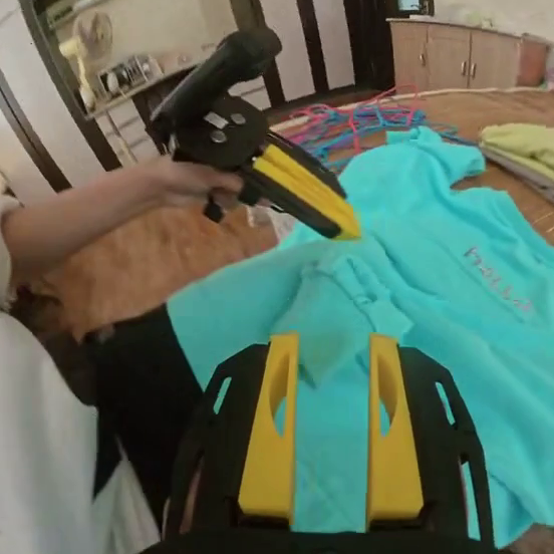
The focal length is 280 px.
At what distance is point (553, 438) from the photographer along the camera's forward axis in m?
0.136

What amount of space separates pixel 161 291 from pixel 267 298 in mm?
1384

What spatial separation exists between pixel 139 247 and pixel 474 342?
2171 millimetres

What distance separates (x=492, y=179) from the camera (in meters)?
0.442

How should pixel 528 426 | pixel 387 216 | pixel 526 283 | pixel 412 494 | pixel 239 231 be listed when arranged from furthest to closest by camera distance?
1. pixel 239 231
2. pixel 387 216
3. pixel 526 283
4. pixel 528 426
5. pixel 412 494

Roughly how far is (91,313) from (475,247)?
2065 millimetres

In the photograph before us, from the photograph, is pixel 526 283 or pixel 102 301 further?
pixel 102 301

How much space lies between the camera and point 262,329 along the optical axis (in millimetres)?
277

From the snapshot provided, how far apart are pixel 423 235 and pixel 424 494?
0.388 metres

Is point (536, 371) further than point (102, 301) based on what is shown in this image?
No

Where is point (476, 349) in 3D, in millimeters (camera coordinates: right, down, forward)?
(192, 63, 221)

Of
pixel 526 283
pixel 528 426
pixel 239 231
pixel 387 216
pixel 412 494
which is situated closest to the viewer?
pixel 412 494

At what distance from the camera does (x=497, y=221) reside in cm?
33.1

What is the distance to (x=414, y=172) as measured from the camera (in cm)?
44.0

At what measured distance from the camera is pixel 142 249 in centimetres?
195.8

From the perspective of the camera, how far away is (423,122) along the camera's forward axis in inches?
26.38

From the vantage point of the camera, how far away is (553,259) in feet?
0.894

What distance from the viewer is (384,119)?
684 mm

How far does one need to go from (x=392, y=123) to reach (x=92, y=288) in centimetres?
213.7

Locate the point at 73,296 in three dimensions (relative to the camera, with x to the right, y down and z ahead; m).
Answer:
(-1.640, 0.070, 1.992)

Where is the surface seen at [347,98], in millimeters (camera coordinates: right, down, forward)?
(692, -2024, 2831)

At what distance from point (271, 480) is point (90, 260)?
109.41 inches

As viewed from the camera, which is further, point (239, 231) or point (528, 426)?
point (239, 231)
